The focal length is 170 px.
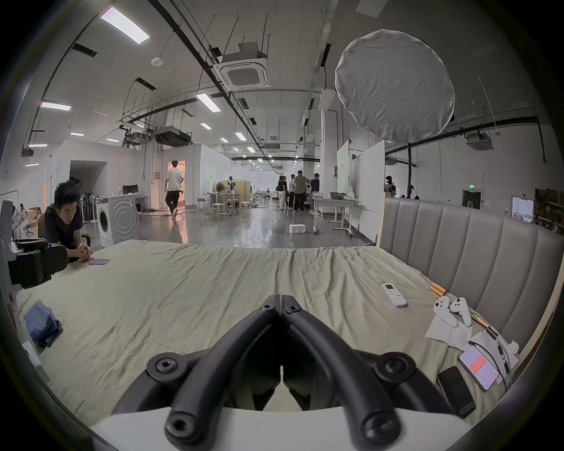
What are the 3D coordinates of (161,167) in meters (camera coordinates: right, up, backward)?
(-5.694, 2.762, -6.229)

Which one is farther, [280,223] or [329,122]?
[329,122]

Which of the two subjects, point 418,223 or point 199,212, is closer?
point 418,223

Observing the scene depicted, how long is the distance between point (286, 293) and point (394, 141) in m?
1.246

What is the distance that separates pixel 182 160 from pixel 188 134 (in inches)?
51.55

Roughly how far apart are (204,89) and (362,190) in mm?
5371

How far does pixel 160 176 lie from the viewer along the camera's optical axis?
6.249 meters

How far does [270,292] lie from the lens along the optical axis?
1.823ft

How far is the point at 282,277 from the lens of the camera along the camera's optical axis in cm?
66.1

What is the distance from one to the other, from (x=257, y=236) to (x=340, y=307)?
2898 millimetres

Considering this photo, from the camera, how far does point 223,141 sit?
7188 millimetres

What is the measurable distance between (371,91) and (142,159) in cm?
855.5

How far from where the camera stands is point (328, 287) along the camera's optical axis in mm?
587

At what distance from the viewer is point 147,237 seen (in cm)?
281.2

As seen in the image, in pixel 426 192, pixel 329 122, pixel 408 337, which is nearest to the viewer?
pixel 408 337

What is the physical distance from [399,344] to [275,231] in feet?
11.204

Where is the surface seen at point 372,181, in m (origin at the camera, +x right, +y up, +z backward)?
(1.666, 0.812, -2.719)

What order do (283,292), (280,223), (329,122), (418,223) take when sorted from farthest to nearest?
(329,122)
(280,223)
(418,223)
(283,292)

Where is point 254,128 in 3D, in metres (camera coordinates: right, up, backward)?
(-1.397, 4.871, -7.349)

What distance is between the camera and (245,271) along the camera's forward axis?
0.704 meters

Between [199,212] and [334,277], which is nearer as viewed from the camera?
[334,277]

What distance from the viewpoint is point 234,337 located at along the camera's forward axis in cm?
6.2

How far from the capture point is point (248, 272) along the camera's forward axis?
699 mm
